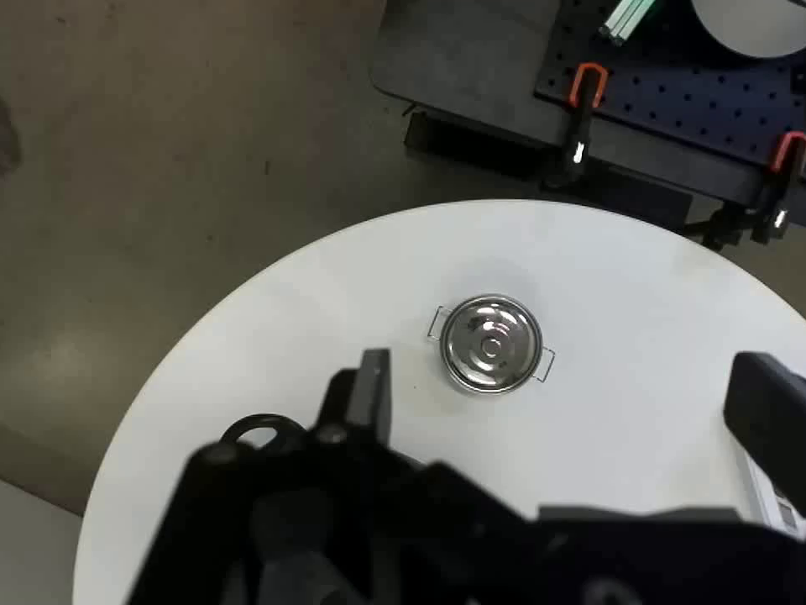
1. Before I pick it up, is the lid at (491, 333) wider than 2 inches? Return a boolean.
true
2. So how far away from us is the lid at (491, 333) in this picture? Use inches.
23.7 inches
